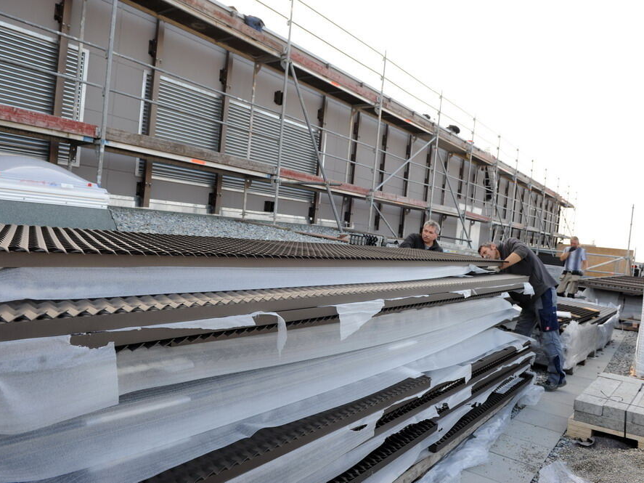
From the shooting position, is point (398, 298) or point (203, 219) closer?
point (398, 298)

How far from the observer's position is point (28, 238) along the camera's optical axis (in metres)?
1.33

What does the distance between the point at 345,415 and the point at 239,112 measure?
8191mm

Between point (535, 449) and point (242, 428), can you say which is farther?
point (535, 449)

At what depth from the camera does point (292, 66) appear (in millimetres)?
8762

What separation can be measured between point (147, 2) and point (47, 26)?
1.59 meters

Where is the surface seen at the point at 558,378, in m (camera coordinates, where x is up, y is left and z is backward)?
(-1.71, -2.96, -5.56)

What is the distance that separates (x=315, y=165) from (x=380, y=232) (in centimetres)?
342

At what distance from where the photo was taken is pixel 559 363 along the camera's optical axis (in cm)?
553

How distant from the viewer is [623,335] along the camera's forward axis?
9.77 meters

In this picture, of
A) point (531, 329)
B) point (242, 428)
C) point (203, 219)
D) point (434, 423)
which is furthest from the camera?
point (203, 219)

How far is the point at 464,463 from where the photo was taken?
329 centimetres

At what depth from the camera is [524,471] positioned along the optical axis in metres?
3.41

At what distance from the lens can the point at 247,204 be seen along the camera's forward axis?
9559 mm

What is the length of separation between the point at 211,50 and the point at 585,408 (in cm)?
820

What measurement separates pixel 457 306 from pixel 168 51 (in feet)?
23.3

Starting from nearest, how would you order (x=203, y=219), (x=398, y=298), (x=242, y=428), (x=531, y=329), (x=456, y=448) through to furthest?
(x=242, y=428), (x=398, y=298), (x=456, y=448), (x=531, y=329), (x=203, y=219)

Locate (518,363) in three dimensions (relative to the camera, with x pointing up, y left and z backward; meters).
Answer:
(-1.22, -1.96, -4.45)

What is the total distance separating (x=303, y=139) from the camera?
1085cm

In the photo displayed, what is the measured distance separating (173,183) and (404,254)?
20.4ft

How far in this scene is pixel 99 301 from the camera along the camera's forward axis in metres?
1.24

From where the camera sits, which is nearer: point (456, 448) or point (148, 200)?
point (456, 448)

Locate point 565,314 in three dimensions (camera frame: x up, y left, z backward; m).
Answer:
(-1.21, -4.00, -7.31)
